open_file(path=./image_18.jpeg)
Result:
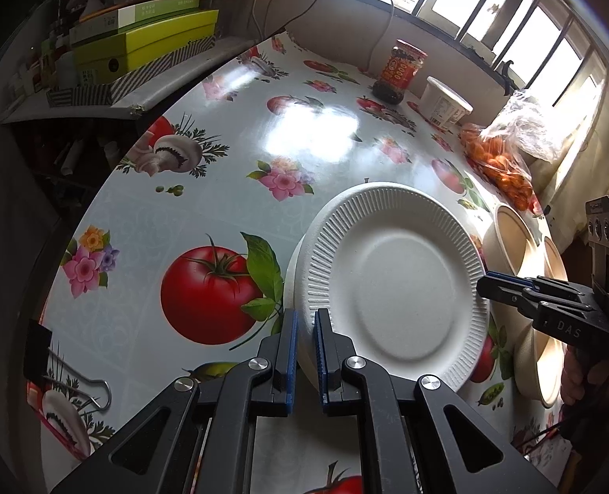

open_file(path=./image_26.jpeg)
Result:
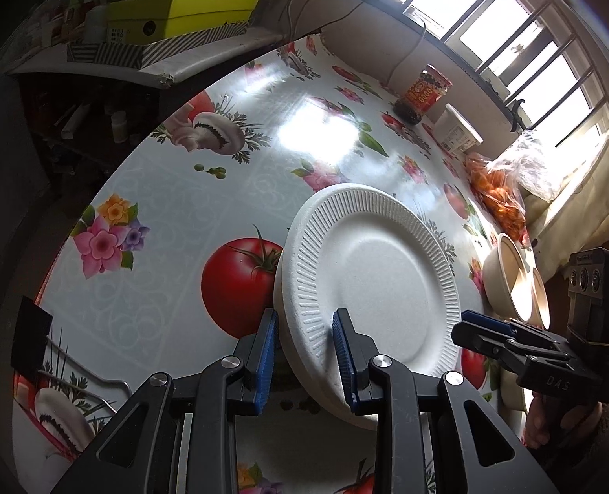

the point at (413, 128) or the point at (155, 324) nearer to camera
point at (155, 324)
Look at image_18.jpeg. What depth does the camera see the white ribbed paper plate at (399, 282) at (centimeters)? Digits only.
16.4
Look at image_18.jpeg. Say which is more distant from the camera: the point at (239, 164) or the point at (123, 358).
point at (239, 164)
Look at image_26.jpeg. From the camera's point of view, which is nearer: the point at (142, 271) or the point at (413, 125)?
point at (142, 271)
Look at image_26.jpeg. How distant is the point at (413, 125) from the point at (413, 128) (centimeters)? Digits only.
2.1
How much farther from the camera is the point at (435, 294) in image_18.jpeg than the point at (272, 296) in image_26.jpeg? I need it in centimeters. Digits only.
2.4
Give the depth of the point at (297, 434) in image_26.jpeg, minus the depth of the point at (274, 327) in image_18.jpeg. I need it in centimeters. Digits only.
-3.8
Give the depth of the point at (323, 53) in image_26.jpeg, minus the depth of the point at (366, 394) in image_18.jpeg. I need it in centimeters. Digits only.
36.5
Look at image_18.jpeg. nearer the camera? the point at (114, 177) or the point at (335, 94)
point at (114, 177)
